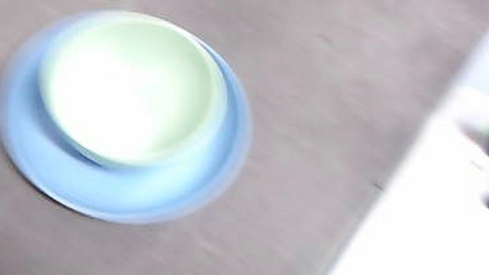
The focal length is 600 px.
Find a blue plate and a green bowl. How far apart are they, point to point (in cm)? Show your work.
Blue plate: pixel (159, 193), depth ~ 48.9 cm
Green bowl: pixel (132, 89), depth ~ 53.5 cm
Gap across the image ~ 9.7 cm
Depth gap = 53.5 - 48.9 = 4.6 cm
Distance = sqrt(gap across the image**2 + depth gap**2) = sqrt(9.7**2 + 4.6**2) = 10.7 cm
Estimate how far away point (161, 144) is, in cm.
50.8
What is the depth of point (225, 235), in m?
0.49
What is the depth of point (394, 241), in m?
0.50
